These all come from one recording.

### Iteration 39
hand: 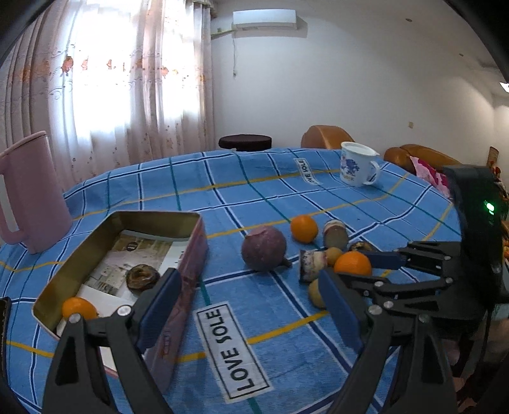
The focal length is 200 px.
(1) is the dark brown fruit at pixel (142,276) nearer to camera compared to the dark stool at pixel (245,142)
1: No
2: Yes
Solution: 2

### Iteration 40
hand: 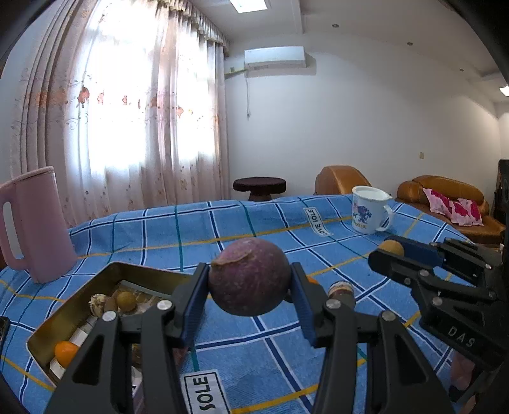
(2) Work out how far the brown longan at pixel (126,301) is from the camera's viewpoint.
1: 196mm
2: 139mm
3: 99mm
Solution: 1
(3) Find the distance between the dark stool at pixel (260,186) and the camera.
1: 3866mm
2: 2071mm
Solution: 2
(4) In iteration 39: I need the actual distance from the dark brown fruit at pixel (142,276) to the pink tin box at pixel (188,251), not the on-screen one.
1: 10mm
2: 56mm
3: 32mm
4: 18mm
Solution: 2
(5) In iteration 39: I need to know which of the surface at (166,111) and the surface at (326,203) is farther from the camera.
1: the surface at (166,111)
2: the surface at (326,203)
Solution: 1
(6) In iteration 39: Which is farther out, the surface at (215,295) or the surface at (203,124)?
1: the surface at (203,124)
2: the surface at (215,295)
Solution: 1
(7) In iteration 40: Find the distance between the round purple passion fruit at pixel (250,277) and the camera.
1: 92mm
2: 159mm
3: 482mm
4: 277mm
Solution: 1
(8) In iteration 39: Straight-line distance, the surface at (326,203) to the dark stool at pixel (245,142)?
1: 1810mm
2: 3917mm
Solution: 1
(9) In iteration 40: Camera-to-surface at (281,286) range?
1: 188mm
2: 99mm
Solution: 2
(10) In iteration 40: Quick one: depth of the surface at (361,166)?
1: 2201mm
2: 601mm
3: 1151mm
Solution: 1
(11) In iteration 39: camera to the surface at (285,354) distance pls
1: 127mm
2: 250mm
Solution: 1
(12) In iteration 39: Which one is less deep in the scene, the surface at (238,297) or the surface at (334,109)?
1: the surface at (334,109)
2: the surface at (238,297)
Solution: 2
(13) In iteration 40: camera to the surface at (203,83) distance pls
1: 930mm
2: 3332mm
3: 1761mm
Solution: 3
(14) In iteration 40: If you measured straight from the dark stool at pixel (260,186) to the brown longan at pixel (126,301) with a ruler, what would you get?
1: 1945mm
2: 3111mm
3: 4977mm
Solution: 1
